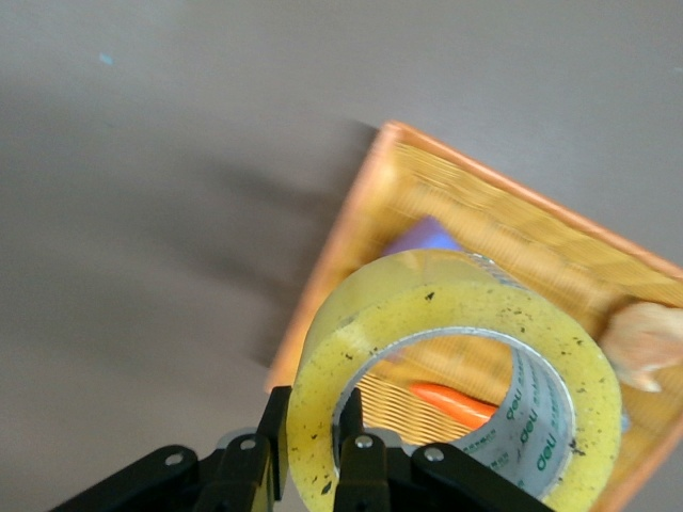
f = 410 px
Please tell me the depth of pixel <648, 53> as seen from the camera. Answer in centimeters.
Estimated at 38.4 cm.
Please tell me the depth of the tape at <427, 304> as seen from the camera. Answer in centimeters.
Estimated at 12.5 cm.
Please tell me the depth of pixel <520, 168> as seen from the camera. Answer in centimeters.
Estimated at 41.2 cm.
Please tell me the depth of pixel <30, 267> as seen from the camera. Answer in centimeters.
Estimated at 45.4 cm.
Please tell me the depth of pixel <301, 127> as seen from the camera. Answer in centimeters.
Estimated at 40.9 cm.
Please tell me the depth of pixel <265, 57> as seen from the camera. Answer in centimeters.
Estimated at 39.6 cm.
